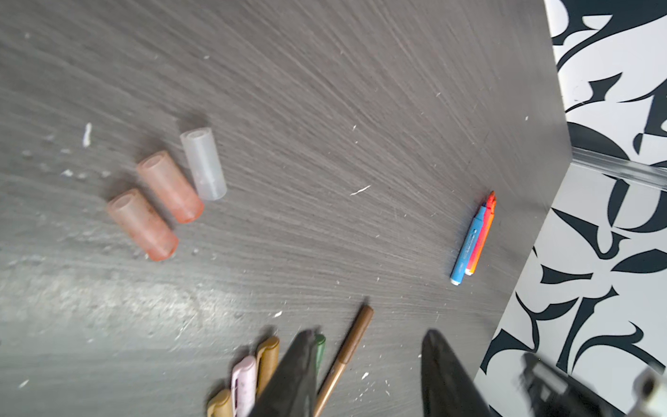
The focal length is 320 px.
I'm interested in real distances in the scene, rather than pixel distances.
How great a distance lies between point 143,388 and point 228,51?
7.86 inches

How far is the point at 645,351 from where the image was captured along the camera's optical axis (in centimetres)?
63.7

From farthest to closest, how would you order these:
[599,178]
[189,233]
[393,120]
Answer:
[599,178] > [393,120] > [189,233]

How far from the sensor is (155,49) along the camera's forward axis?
0.15 metres

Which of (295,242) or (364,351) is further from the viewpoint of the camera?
(364,351)

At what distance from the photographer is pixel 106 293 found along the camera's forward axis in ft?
0.61

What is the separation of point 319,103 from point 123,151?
11.8cm

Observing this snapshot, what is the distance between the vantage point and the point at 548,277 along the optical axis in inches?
30.57

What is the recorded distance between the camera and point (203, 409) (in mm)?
260

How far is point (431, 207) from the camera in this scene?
1.226ft

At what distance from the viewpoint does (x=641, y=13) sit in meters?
0.36

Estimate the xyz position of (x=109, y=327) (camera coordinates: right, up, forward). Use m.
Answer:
(-0.121, -0.060, 0.194)

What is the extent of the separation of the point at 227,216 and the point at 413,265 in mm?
254

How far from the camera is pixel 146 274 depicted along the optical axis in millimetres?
196

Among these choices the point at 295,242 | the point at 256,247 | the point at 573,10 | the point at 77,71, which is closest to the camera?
the point at 77,71

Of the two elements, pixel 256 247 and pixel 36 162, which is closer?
pixel 36 162

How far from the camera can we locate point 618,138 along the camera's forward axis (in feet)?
2.09

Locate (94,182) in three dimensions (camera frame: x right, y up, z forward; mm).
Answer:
(-113, 12, 163)

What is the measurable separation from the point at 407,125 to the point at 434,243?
0.577ft

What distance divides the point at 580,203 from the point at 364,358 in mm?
727

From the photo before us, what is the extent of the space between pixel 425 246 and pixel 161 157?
12.29 inches

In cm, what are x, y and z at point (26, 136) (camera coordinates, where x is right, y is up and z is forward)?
(-12.6, 2.9, 14.2)

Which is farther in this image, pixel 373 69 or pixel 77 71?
pixel 373 69
